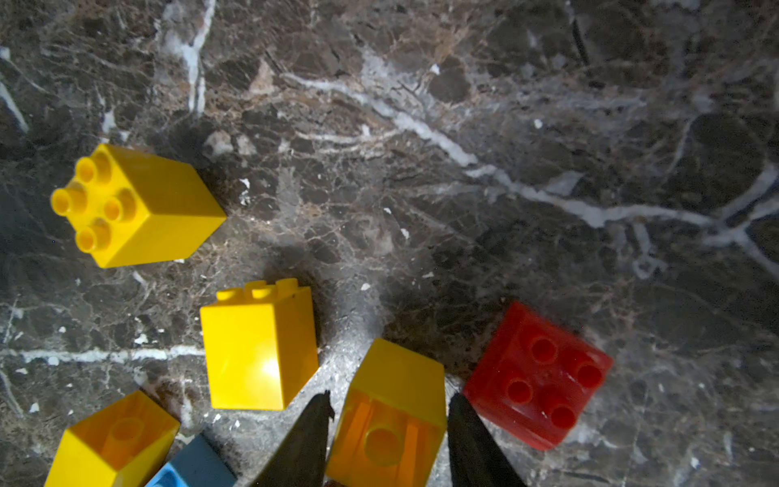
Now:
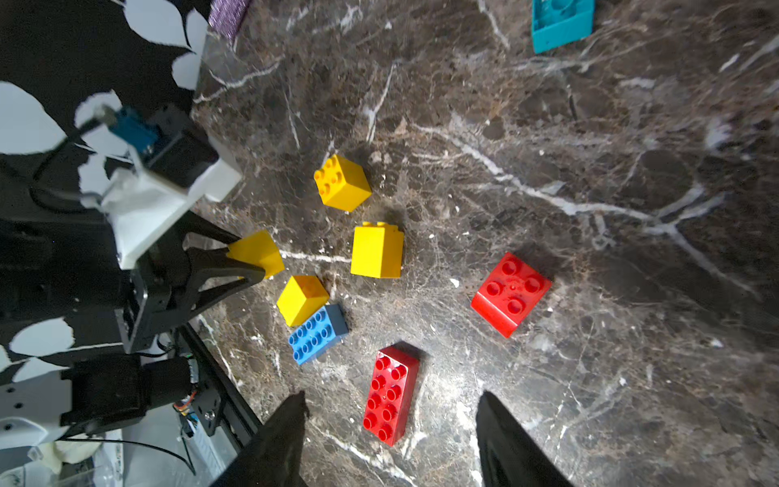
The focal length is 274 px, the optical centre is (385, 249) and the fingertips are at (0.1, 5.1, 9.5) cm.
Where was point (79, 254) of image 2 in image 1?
out of view
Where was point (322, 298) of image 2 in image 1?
[163, 438]
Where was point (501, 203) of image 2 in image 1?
[482, 218]
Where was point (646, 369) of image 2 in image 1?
[724, 440]
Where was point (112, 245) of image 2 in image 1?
out of view
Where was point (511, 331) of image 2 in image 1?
[554, 444]
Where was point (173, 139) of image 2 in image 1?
out of view
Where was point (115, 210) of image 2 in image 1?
out of view
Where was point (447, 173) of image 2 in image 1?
[374, 169]
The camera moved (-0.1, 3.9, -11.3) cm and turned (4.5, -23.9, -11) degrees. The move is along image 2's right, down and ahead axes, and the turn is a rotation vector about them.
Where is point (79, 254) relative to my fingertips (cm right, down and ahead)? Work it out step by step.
Same point in image 1: out of view, so can't triangulate
Depth by eye ≈ 16.4 cm
Right of the camera = (x − centre x) × depth / focal length = (79 − 385) × 16.4 / 274 = -18.3 cm
Down from the camera = (y − centre y) × depth / focal length = (254 − 249) × 16.4 / 274 = 0.3 cm
Offset = (right, down, depth) − fingertips = (-18.3, 0.3, 16.4) − (0.1, 5.1, 9.5) = (-18.4, -4.8, 6.9) cm
Is that point where the fingertips would close? no
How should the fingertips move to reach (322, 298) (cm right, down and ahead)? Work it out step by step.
Same point in image 1: (163, 438)
Lens distortion: small
Without the rotation = (163, 438) rotated by (-4.5, 23.9, 11) degrees = (279, 396)
Disparity in y = 396 − 298 = 98 px
Pixels from centre = 396 − 249 = 147 px
Depth = (focal length × move down − pixels from centre × move ahead) / disparity = (274 × 3.9 − 147 × (-11.3)) / 98 = (1068.6 − (-1661.1)) / 98 = 2729.7 / 98 = 27.9 cm
Right of the camera ≈ -6.4 cm
Down from the camera ≈ 4.6 cm
Offset = (right, down, depth) − fingertips = (-6.4, 4.6, 27.9) − (0.1, 5.1, 9.5) = (-6.5, -0.5, 18.4) cm
Is that point where the fingertips would close? no
